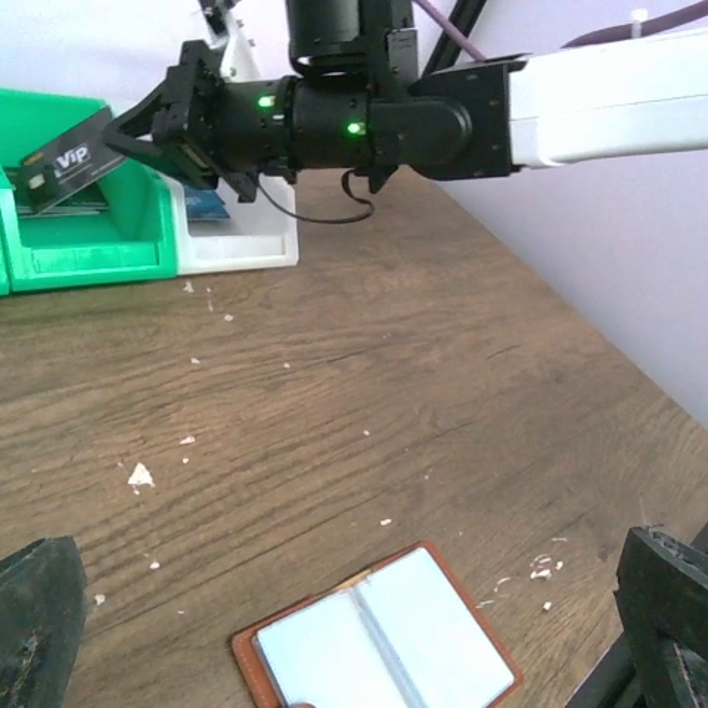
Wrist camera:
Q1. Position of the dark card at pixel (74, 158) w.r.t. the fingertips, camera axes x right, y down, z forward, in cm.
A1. (-20.5, -18.4, 33.3)

